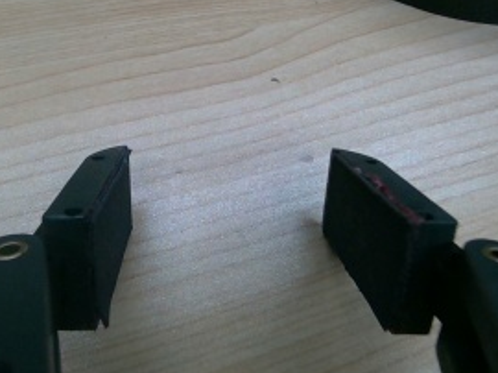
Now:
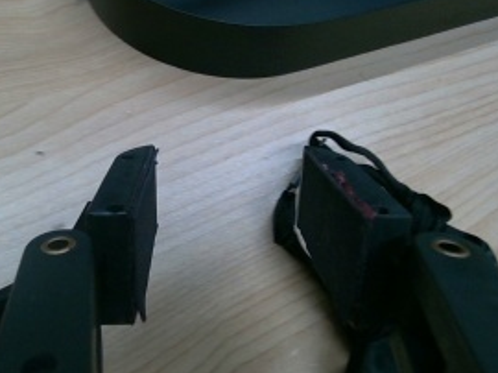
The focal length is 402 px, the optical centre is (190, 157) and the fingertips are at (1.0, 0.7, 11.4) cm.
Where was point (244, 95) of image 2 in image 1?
out of view
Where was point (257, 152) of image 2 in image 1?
out of view
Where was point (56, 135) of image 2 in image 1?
[290, 64]
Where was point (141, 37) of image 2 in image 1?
out of view
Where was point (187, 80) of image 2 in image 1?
[429, 21]
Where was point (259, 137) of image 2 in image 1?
out of view
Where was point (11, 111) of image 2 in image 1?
[239, 36]
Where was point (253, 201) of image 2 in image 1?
out of view
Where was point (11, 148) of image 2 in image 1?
[244, 72]
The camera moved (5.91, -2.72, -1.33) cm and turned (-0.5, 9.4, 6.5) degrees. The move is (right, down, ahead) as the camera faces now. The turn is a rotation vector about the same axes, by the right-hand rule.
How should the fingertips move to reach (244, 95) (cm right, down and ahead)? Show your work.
Match in image 1: out of view, so can't triangulate
Depth ≈ 17.3 cm
Right of the camera = (x - centre x) · depth / focal length = (244 - 190) · 17.3 / 402 = 2.3 cm
Down from the camera = (y - centre y) · depth / focal length = (95 - 157) · 17.3 / 402 = -2.7 cm
Offset = (right, down, depth) - fingertips = (2.3, -2.7, 17.3) - (1.0, 0.7, 11.4) = (1.3, -3.4, 5.9) cm
If I closed now, would that point be between the fingertips? no
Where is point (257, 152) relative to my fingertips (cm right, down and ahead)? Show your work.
Match in image 1: out of view, so can't triangulate
Depth ≈ 15.8 cm
Right of the camera = (x - centre x) · depth / focal length = (257 - 190) · 15.8 / 402 = 2.6 cm
Down from the camera = (y - centre y) · depth / focal length = (152 - 157) · 15.8 / 402 = -0.2 cm
Offset = (right, down, depth) - fingertips = (2.6, -0.2, 15.8) - (1.0, 0.7, 11.4) = (1.6, -0.9, 4.4) cm
If I closed now, would that point be between the fingertips? no
